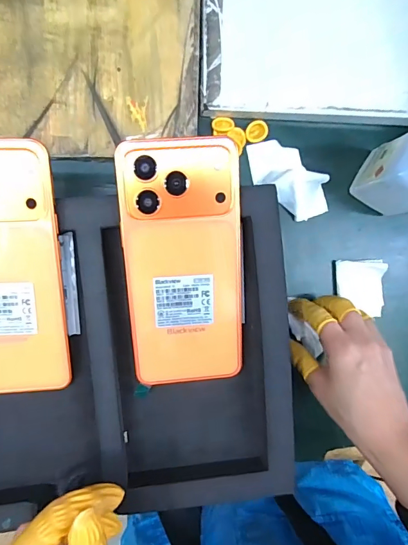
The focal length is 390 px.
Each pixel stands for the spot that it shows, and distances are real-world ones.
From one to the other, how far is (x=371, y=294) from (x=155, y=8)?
1.169 ft

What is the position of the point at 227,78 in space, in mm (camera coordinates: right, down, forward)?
(21, -181, 375)

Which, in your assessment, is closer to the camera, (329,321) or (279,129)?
(329,321)

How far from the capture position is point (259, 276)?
0.27 m

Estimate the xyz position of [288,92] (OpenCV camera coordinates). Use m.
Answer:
(0.081, -0.172, 0.385)

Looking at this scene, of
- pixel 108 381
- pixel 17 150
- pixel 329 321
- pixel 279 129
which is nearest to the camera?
pixel 17 150

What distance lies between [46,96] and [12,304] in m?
0.22

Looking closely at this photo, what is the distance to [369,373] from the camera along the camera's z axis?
0.33 meters

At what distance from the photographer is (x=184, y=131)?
374 millimetres

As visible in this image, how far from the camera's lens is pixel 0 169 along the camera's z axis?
0.745ft

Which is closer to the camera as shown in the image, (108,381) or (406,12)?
(108,381)

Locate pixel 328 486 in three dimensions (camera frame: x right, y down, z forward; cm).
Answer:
(17.6, 30.7, 55.0)

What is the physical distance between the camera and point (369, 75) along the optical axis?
394 millimetres

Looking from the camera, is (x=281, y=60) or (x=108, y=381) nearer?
(x=108, y=381)

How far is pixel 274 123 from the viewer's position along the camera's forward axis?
1.297 feet

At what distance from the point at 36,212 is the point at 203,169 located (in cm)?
10.7

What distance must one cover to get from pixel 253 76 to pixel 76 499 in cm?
37.5

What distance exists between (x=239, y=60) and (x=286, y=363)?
0.28 meters

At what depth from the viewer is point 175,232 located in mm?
253

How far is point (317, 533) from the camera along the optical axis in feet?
1.41

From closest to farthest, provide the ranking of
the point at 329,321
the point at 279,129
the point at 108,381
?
the point at 108,381
the point at 329,321
the point at 279,129

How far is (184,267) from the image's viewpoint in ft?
0.85

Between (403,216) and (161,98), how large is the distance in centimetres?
28.3
